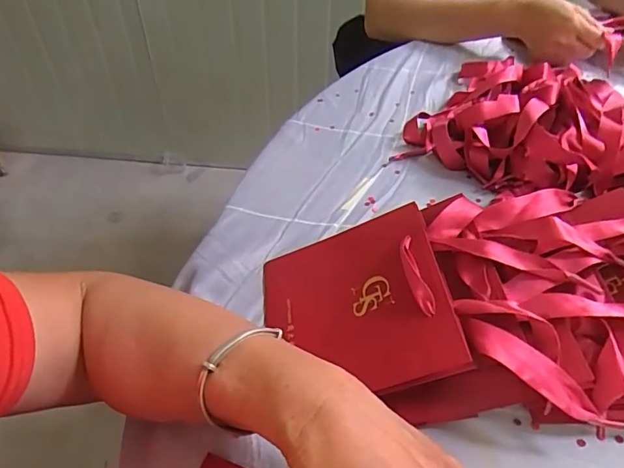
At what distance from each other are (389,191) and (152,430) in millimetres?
309

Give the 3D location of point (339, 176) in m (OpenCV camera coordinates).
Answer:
(0.029, -0.061, 0.502)

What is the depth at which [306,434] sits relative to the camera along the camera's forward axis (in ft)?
0.698

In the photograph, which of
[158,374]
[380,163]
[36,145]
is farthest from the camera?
[36,145]

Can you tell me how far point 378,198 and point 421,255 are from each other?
154 millimetres

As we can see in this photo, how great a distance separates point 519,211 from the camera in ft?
1.148

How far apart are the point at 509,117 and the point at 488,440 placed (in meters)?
0.333

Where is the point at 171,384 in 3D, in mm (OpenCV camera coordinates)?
(-80, 85, 265)

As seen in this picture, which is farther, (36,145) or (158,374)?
(36,145)

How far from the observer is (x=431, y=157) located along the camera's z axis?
52.8 centimetres

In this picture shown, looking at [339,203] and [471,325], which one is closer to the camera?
[471,325]

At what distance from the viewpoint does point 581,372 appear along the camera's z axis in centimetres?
28.0

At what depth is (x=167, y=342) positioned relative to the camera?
10.79 inches

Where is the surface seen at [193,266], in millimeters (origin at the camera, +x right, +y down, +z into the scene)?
(-102, 28, 403)

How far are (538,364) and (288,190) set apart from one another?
0.286 metres

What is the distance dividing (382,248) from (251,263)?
0.393 ft

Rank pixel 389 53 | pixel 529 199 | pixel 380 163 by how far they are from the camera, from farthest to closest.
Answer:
pixel 389 53 > pixel 380 163 > pixel 529 199

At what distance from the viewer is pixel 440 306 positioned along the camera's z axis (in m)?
0.299

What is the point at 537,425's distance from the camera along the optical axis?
313mm

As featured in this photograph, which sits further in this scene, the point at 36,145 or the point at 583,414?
the point at 36,145

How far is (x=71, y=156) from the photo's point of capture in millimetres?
1987

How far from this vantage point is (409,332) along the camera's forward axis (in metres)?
0.299

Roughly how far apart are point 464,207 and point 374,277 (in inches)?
3.43
